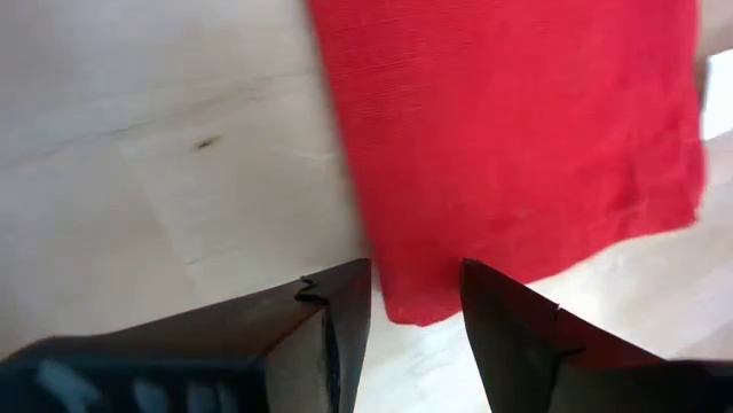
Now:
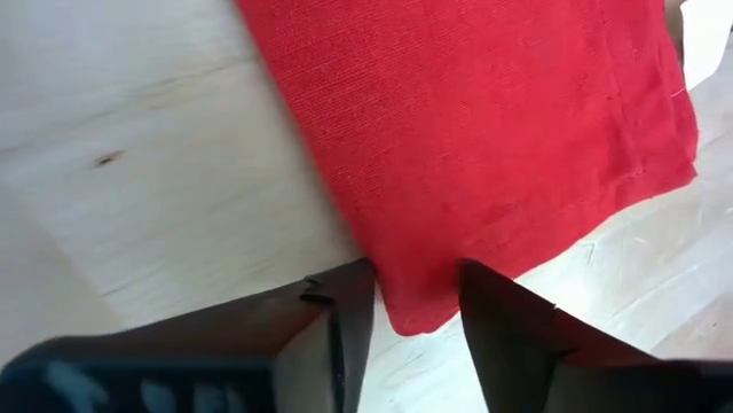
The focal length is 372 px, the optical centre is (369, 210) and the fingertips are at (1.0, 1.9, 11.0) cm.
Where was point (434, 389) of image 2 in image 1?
[455, 380]
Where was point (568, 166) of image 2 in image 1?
[580, 190]
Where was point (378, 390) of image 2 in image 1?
[406, 376]
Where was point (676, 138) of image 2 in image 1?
[685, 181]
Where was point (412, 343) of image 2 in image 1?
[440, 336]
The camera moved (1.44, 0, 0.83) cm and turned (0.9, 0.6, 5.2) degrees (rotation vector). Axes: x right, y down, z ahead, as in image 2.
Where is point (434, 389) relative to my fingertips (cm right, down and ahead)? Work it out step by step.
In image 1: (455, 380)
Lens distortion: small
Without the rotation = (455, 380) rotated by (-0.9, -0.6, -5.2) degrees = (467, 378)
Disparity in x = 467 − 434 = 33 px
Pixels from centre = 467 − 369 = 98 px
Depth = (focal length × move right − pixels from centre × move ahead) / disparity = (372 × 1.44 − 98 × 0.83) / 33 = (535.68 − 81.34) / 33 = 454.34 / 33 = 13.8 cm
Right of the camera = (x − centre x) × depth / focal length = (434 − 369) × 13.8 / 372 = 2.4 cm
Down from the camera = (y − centre y) × depth / focal length = (389 − 210) × 13.8 / 372 = 6.6 cm
Offset = (right, down, depth) − fingertips = (2.4, 6.6, 13.8) − (1.0, 1.9, 11.0) = (1.4, 4.7, 2.8) cm
Between the fingers? no
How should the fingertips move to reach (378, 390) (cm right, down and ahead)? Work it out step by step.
In image 1: (406, 376)
Lens distortion: small
Without the rotation = (406, 376) rotated by (-0.9, -0.6, -5.2) degrees = (418, 379)
Disparity in x = 418 − 378 = 40 px
Pixels from centre = 418 − 369 = 49 px
Depth = (focal length × move right − pixels from centre × move ahead) / disparity = (372 × 1.44 − 49 × 0.83) / 40 = (535.68 − 40.67) / 40 = 495.01 / 40 = 12.4 cm
Right of the camera = (x − centre x) × depth / focal length = (378 − 369) × 12.4 / 372 = 0.3 cm
Down from the camera = (y − centre y) × depth / focal length = (390 − 210) × 12.4 / 372 = 6.0 cm
Offset = (right, down, depth) − fingertips = (0.3, 6.0, 12.4) − (1.0, 1.9, 11.0) = (-0.7, 4.1, 1.4) cm
Between the fingers? no
